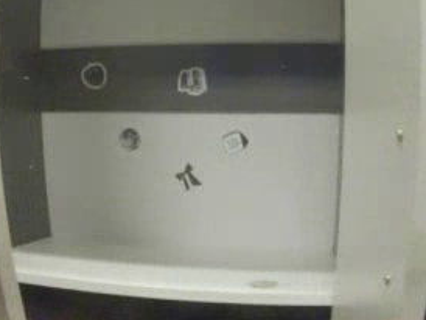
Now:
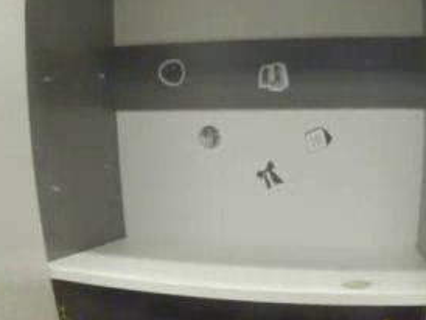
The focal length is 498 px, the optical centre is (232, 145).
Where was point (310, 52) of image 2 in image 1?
[228, 57]
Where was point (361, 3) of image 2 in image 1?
[279, 10]
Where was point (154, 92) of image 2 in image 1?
[78, 95]
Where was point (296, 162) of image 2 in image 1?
[213, 164]
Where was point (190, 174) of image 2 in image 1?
[112, 176]
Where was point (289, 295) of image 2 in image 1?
[196, 293]
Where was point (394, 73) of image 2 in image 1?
[306, 79]
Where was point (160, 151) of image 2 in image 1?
[84, 152]
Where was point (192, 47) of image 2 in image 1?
[114, 51]
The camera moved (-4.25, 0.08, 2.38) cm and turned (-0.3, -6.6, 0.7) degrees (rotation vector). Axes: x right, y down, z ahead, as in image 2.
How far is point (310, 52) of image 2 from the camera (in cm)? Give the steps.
Match in image 1: (228, 57)
Lens distortion: too large to triangulate
Estimated depth ≈ 81.2 cm
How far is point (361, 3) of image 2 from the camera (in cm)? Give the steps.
Match in image 1: (279, 10)
Lens distortion: too large to triangulate
Estimated depth ≈ 76.6 cm
